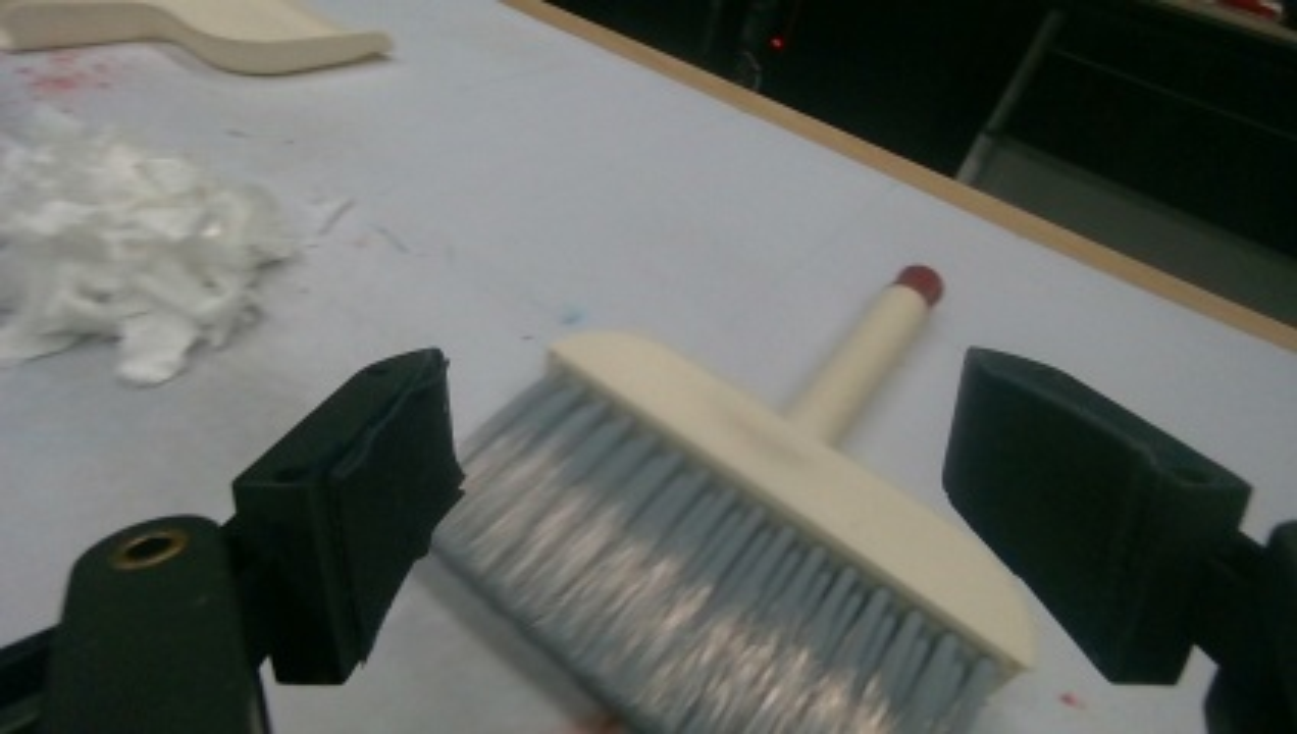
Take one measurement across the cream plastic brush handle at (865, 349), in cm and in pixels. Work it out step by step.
Physical span ≈ 2.2 cm
Edge pixels: (849, 338), (891, 368)
Span in the image = √((891 − 849)² + (368 − 338)²) = 52 px
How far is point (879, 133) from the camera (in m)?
1.668
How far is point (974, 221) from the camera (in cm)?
40.3
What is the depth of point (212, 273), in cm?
22.2
